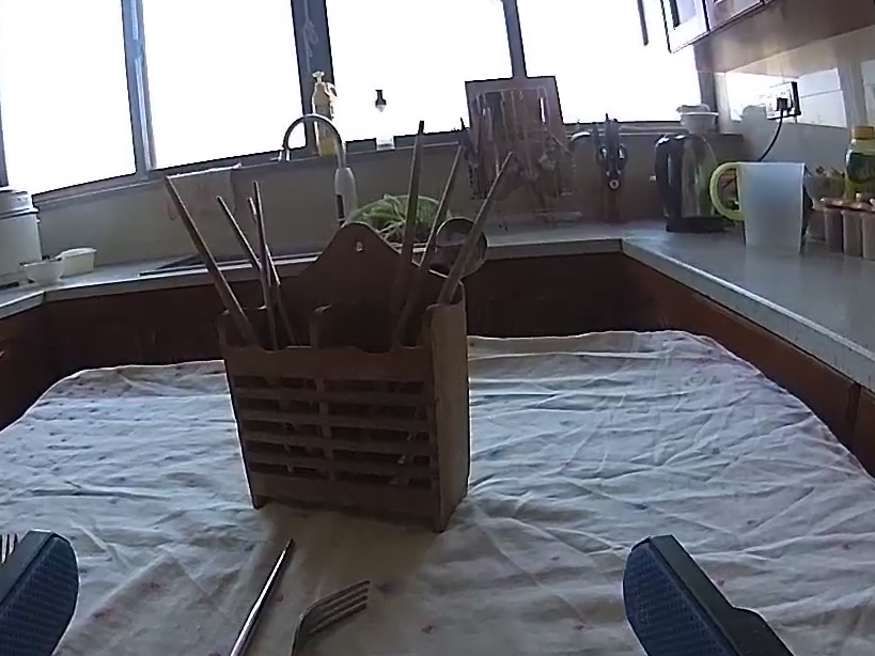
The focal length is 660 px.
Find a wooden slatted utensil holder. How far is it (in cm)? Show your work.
Location: (341, 424)
Endpoints: (342, 229), (347, 510)
Apparent size = √((347 − 342)² + (510 − 229)²) = 281 px
True size ≈ 18.8 cm
Distance = focal length × true size ÷ apparent size = 660 × 18.8 ÷ 281 = 44.2 cm
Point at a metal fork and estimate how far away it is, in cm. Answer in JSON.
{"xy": [329, 612], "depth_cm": 31.5}
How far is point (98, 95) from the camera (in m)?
2.20
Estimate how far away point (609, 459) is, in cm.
44.8
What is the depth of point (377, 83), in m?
2.02
